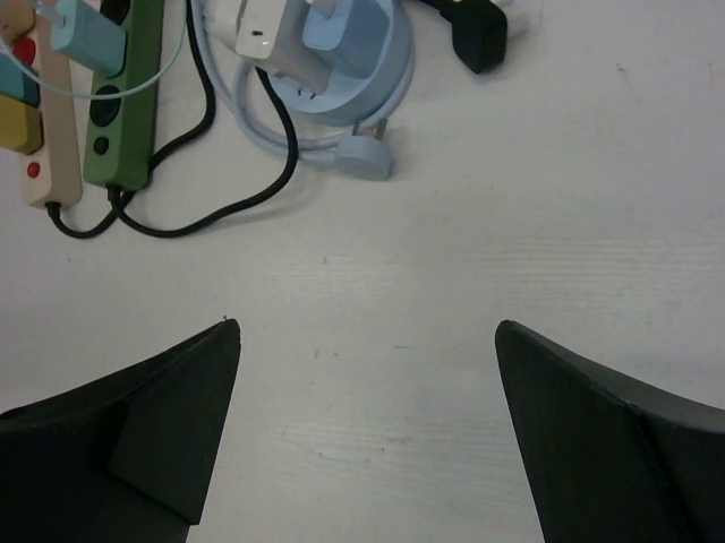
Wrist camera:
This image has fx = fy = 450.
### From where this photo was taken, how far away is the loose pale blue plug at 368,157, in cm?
about 27.3 cm

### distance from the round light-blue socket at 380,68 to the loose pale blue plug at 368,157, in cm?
about 5.6 cm

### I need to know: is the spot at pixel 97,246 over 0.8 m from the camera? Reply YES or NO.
NO

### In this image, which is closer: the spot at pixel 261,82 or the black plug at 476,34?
the black plug at 476,34

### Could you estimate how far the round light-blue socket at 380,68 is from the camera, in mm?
about 274 mm

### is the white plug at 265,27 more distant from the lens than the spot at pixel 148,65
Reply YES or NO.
NO

